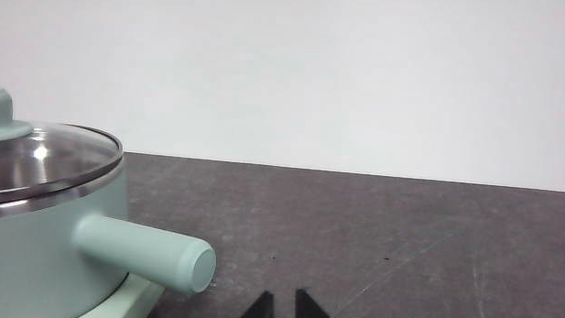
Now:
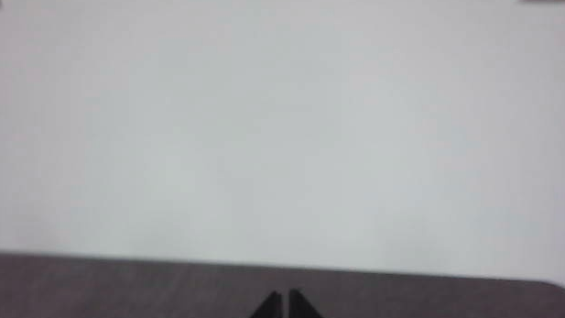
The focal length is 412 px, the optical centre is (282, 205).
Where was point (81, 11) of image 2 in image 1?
out of view
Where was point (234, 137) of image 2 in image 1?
[244, 8]
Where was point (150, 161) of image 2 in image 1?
[151, 37]
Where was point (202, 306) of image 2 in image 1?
[200, 187]
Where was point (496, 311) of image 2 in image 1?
[519, 207]
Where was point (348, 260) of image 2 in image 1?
[358, 162]
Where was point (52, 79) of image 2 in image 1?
out of view
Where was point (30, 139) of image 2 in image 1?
[24, 9]
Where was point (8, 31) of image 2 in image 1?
out of view
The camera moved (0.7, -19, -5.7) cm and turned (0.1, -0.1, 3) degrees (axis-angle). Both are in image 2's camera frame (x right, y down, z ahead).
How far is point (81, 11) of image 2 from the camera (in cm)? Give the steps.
In image 1: out of view, so can't triangulate
Depth by eye: about 66.4 cm
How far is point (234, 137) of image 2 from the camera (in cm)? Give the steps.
In image 1: (244, 8)
Lens distortion: small
Without the rotation = (244, 8) rotated by (-0.1, 0.1, -3) degrees = (235, 11)
Shift in y = 11 - 137 = -126 px
Pixels from centre = 11 - 205 = -194 px
Depth = (focal length * move down - pixels from centre * move ahead) / shift = (412 * (-19) - (-194) * (-5.7)) / (-126) = (-7828 - 1105.8) / (-126) = -8933.8 / (-126) = 70.9 cm
